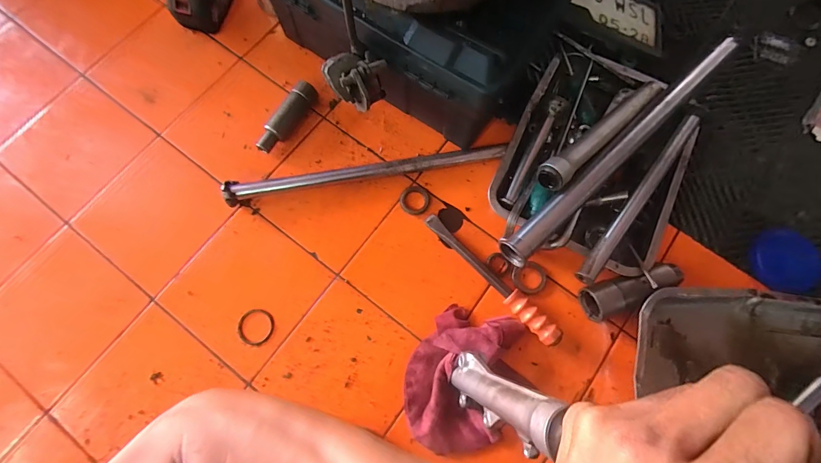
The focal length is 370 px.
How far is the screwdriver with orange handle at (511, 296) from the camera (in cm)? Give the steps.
Opposite edges: (427, 216), (558, 342)
Physical size ≈ 27.7 cm
Apparent size = √((558 - 427)² + (342 - 216)²) = 182 px
Depth = focal length · physical size / apparent size = 370 · 27.7 / 182 = 56.3 cm
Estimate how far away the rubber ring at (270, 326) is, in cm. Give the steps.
Opposite edges: (236, 327), (275, 327)
Physical size ≈ 5.8 cm
Apparent size = 275 - 236 = 39 px
Depth = focal length · physical size / apparent size = 370 · 5.8 / 39 = 55.0 cm
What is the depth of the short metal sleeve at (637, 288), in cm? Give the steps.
Opposite edges: (582, 308), (681, 270)
Physical size ≈ 16.0 cm
Apparent size = √((681 - 582)² + (308 - 270)²) = 106 px
Depth = focal length · physical size / apparent size = 370 · 16.0 / 106 = 55.8 cm
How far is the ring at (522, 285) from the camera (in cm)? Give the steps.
Opposite edges: (511, 277), (547, 277)
Physical size ≈ 5.7 cm
Apparent size = 547 - 511 = 36 px
Depth = focal length · physical size / apparent size = 370 · 5.7 / 36 = 58.6 cm
